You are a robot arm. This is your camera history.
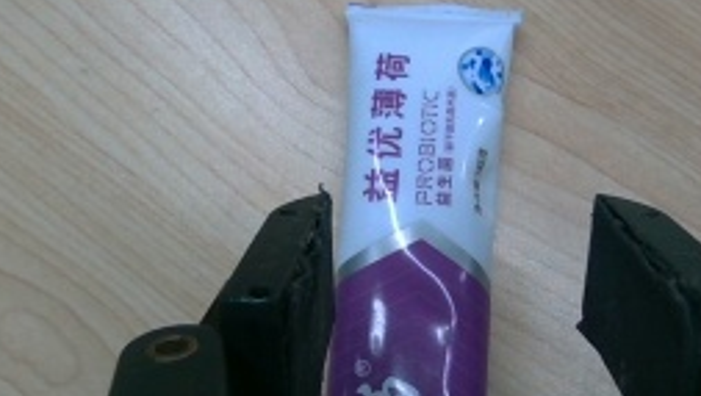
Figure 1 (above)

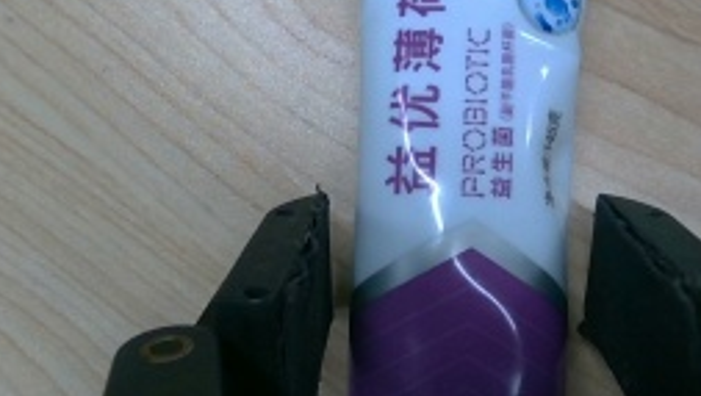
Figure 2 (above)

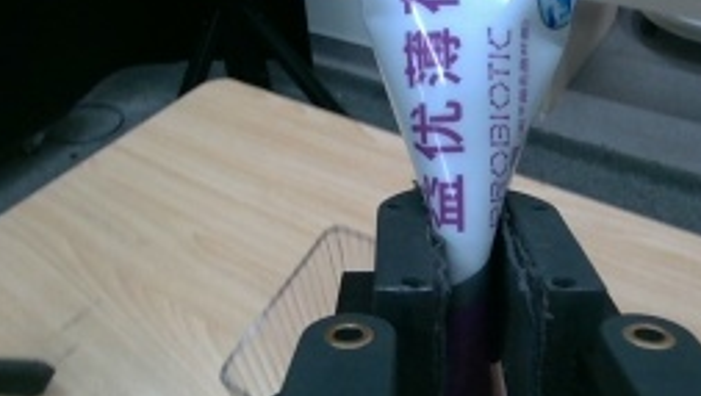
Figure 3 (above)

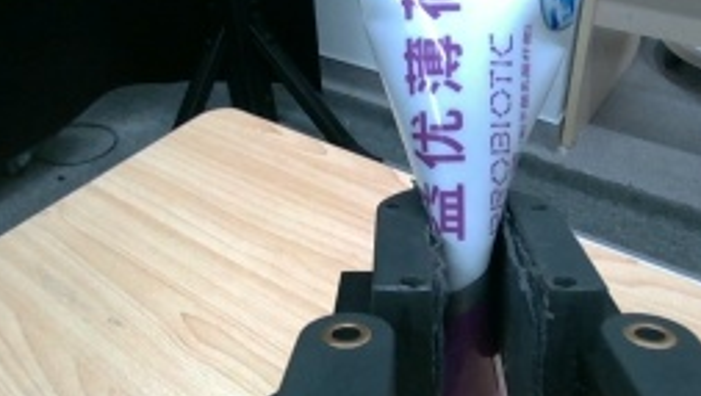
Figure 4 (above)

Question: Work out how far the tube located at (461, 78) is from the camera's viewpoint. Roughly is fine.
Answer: approx. 0.08 metres

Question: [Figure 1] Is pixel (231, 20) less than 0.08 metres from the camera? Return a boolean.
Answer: false

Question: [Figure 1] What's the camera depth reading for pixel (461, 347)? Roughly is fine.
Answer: approx. 0.13 metres

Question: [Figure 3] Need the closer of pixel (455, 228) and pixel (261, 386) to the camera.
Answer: pixel (455, 228)

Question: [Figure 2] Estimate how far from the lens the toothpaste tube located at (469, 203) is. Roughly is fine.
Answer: approx. 0.09 metres

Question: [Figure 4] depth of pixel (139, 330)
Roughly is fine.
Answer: approx. 0.36 metres

